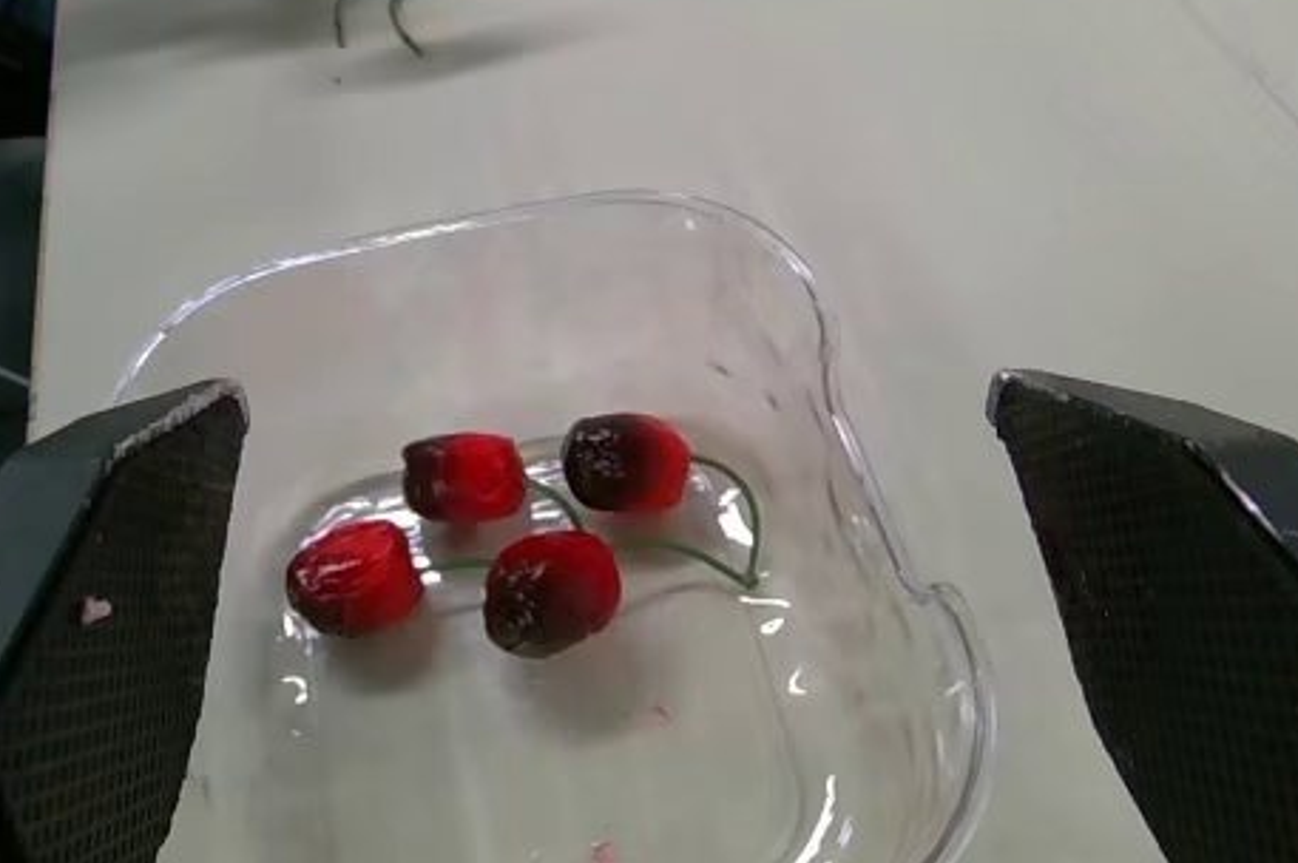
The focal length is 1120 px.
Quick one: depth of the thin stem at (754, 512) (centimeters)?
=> 28.1 cm
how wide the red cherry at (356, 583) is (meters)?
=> 0.029 m
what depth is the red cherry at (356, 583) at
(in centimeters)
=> 26.3 cm
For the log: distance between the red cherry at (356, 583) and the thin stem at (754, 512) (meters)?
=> 0.100 m
